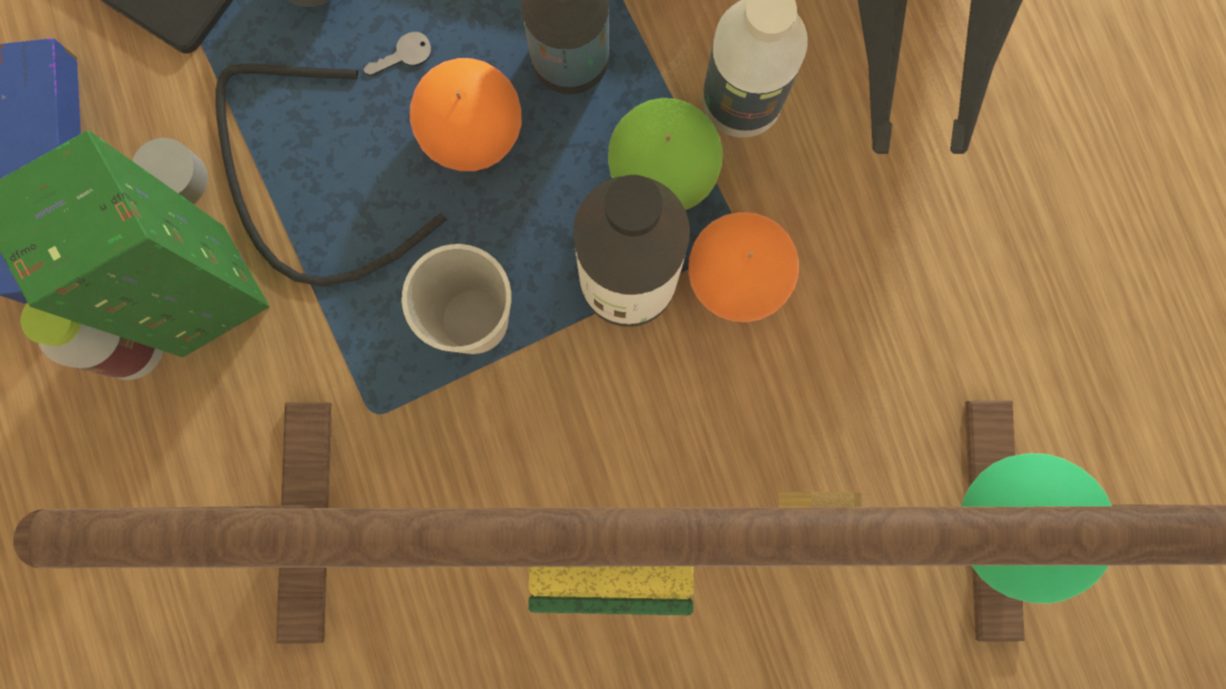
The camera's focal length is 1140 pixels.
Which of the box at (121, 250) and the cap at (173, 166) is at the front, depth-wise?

I'd say the box.

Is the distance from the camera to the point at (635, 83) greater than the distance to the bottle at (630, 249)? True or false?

true

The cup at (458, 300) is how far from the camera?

I'd say 31.2 in.

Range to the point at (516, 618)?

The camera is 30.2 in from the point at (516, 618).

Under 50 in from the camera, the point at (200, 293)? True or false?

true

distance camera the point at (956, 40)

It's 32.4 in away.

